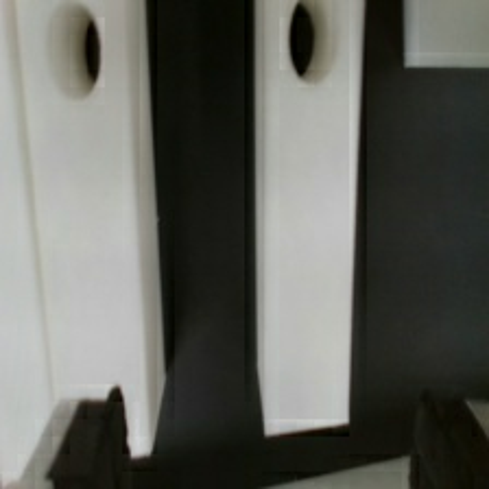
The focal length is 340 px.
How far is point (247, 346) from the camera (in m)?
0.149
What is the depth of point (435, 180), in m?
0.145
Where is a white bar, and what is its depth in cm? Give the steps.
Position in the image: (308, 127)
Edges: (258, 217), (354, 217)
Apparent size = 354 - 258 = 96 px
True size: about 3.2 cm
Depth = focal length * true size / apparent size = 340 * 3.2 / 96 = 11.3 cm
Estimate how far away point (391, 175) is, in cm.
14.3
